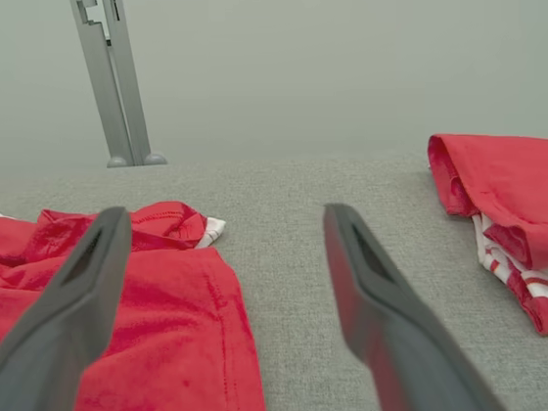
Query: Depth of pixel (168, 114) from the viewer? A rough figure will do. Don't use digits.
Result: Seventy-eight centimetres.
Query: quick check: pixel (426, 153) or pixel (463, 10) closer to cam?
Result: Pixel (426, 153).
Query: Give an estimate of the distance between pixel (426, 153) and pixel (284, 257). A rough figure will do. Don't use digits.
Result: Twenty-one centimetres.
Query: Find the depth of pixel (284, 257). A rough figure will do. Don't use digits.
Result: Thirty-three centimetres.
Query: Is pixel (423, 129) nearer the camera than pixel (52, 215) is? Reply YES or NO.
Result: NO.
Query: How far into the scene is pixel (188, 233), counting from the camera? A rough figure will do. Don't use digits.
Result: Thirty-three centimetres.
